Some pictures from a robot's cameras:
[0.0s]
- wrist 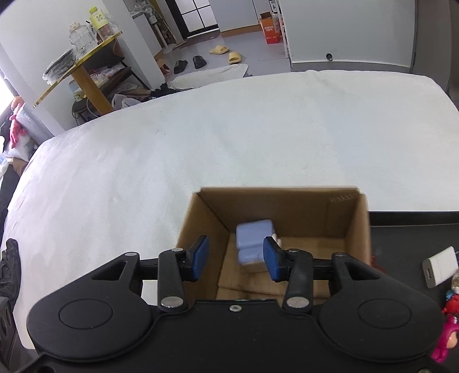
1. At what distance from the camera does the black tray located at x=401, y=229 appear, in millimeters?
Its depth is about 204 millimeters.
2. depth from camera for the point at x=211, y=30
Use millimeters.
It's roughly 2352 millimeters from the lens.
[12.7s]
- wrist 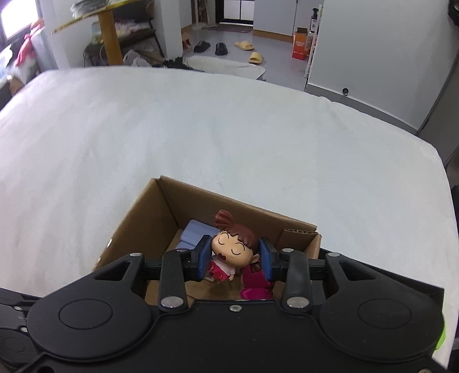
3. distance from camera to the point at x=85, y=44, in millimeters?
Roughly 1022 millimeters from the viewpoint.
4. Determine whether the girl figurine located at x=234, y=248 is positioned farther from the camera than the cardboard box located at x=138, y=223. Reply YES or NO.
NO.
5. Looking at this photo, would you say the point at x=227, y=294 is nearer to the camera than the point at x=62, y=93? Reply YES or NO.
YES.
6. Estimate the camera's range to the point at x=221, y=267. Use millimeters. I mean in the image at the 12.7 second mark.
Its depth is about 131 millimeters.
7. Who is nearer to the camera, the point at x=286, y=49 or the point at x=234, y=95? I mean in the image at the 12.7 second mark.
I'd say the point at x=234, y=95.
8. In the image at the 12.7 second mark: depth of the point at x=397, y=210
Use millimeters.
286 millimeters from the camera.
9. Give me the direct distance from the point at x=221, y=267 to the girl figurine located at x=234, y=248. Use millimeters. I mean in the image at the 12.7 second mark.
My estimate is 17 millimeters.
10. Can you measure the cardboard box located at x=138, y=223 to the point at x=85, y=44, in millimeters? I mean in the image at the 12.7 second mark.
~1739 millimeters
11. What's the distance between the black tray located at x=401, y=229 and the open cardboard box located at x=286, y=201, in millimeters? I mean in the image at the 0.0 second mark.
The distance is about 168 millimeters.
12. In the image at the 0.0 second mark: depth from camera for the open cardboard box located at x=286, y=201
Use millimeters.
Roughly 185 millimeters from the viewpoint.
